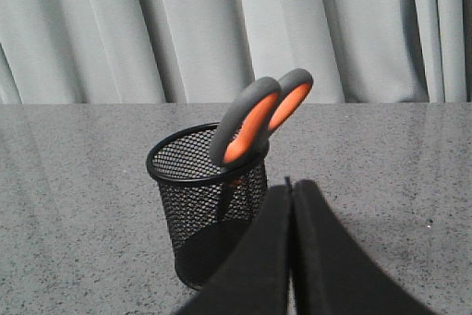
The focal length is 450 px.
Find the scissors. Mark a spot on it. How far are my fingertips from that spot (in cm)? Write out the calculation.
Where the fingertips would meet: at (296, 216), depth ≈ 11.7 cm
Scissors: at (264, 105), depth ≈ 25.8 cm
Ahead = object depth - fingertip depth = 25.8 - 11.7 = 14.1 cm
Right of the fingertips ≈ -1.7 cm
Down from the fingertips ≈ -2.5 cm
Distance = sqrt(ahead^2 + right^2 + down^2) = sqrt(14.1^2 + (-1.7)^2 + (-2.5)^2) = 14.4 cm
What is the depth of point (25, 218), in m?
0.448
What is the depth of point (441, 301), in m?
0.301
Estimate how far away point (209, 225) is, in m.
0.310
